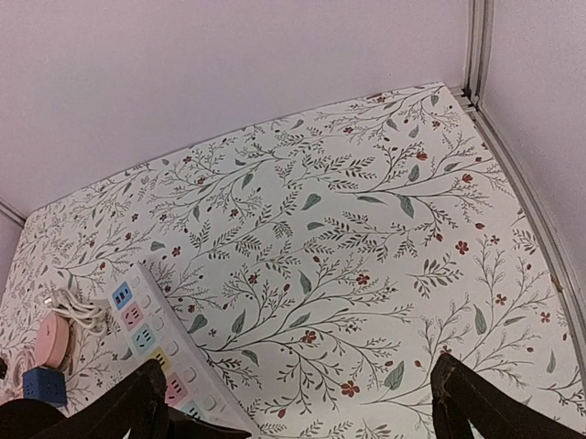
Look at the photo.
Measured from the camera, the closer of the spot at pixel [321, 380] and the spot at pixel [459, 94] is the spot at pixel [321, 380].
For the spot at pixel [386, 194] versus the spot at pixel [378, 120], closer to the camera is the spot at pixel [386, 194].
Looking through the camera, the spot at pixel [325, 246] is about 39cm away.
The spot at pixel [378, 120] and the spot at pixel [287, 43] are 19cm apart.
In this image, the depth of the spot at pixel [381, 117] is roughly 48cm.
